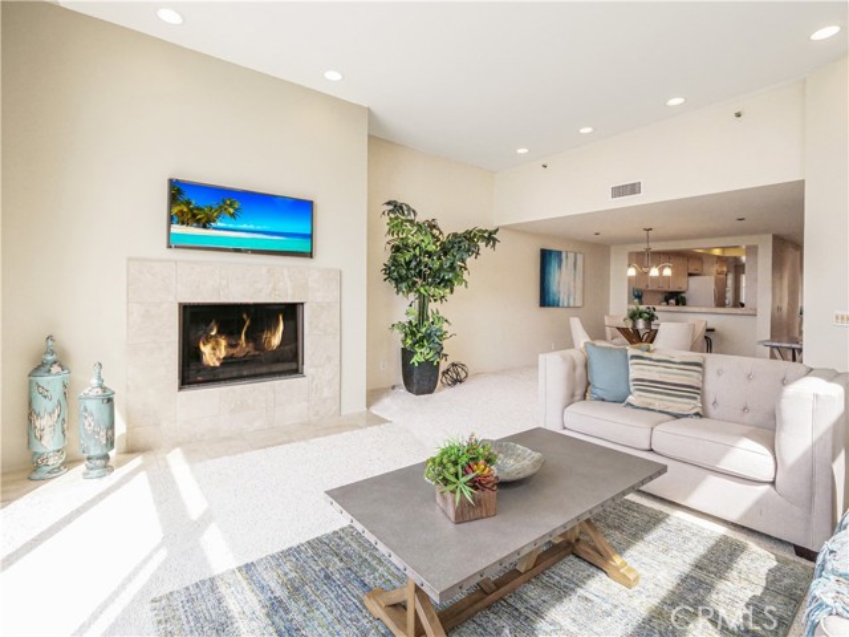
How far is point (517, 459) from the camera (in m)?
1.801
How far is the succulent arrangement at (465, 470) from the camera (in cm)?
148.9
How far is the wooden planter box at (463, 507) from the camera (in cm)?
144.7
